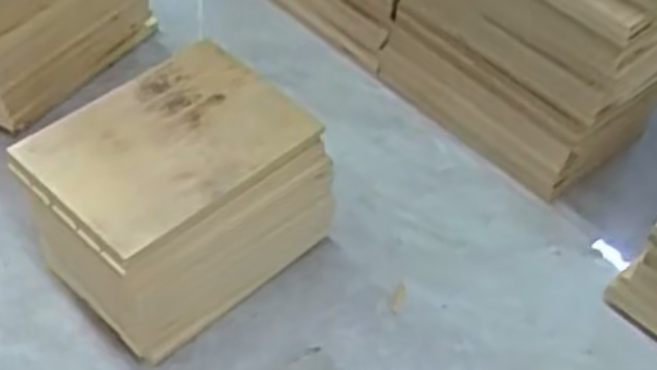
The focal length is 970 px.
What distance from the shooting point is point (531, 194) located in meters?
0.50

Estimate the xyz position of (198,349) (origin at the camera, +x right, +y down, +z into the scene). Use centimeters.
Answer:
(-5.5, 7.0, 41.1)

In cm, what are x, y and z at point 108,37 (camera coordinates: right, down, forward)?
(-11.8, -7.9, 51.9)

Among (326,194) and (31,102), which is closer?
(326,194)

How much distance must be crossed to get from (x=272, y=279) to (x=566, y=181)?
0.16m

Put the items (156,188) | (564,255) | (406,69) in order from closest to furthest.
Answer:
1. (156,188)
2. (564,255)
3. (406,69)

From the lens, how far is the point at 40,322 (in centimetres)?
40.9

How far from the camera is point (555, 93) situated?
467 millimetres

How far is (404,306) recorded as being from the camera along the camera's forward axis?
438mm

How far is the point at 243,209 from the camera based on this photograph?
39.3cm

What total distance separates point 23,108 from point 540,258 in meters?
0.26

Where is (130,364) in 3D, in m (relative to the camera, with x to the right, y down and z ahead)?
(-0.083, 0.075, 0.400)

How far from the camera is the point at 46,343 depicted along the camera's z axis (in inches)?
15.85

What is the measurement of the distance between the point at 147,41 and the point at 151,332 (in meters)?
0.21

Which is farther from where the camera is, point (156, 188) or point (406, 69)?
point (406, 69)

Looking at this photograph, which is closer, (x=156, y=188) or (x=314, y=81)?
(x=156, y=188)

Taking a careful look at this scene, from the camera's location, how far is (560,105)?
46.8 cm

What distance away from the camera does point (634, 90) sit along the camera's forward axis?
1.530ft

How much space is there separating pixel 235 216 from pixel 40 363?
0.10 metres

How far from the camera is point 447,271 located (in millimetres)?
455

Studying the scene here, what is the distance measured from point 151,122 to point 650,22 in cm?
20.8

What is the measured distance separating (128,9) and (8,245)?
0.16m

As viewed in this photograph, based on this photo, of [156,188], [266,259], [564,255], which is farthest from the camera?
[564,255]
